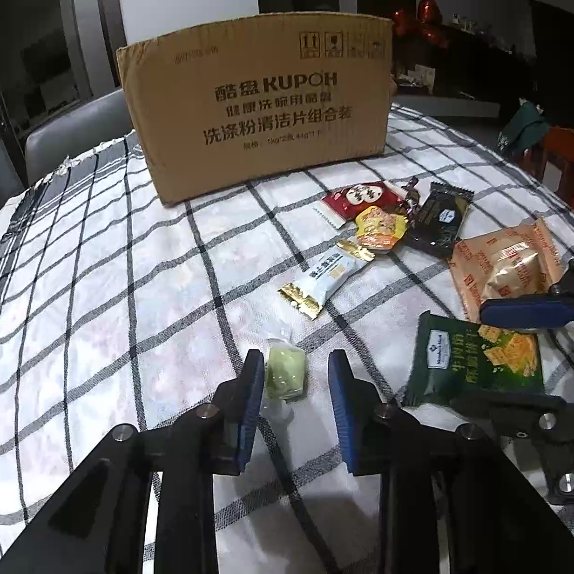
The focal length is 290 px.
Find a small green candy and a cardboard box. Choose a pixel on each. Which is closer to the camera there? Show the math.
Small green candy: at (284, 373), depth ≈ 12.7 cm
Cardboard box: at (257, 104), depth ≈ 19.5 cm
Comparison: 12.7 < 19.5
Closer: small green candy
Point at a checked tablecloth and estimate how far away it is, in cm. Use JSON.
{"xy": [122, 267], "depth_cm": 19.3}
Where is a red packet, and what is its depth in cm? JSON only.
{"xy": [360, 197], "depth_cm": 19.6}
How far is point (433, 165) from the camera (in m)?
0.268
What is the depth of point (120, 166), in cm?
33.2
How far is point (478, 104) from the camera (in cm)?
212.4
